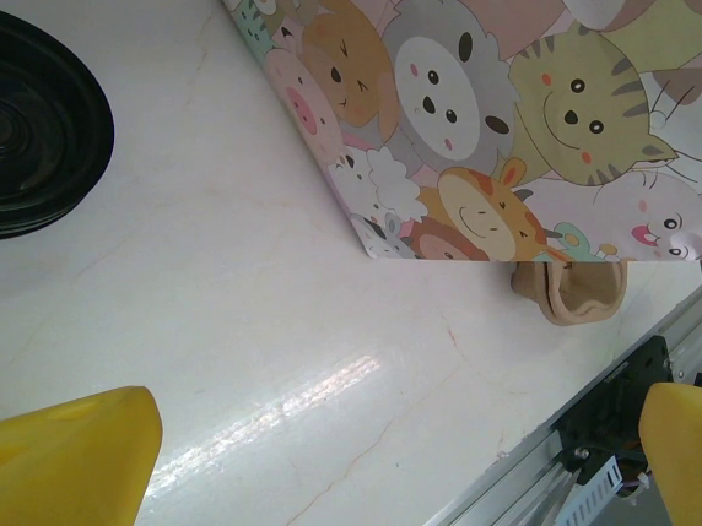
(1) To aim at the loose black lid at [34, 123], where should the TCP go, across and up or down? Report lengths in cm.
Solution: 15.6 cm to the left, then 2.5 cm up
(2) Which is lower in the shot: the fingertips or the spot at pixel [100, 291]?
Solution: the fingertips
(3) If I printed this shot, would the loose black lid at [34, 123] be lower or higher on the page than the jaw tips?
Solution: higher
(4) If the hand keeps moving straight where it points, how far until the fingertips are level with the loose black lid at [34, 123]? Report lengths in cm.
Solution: 13.5 cm
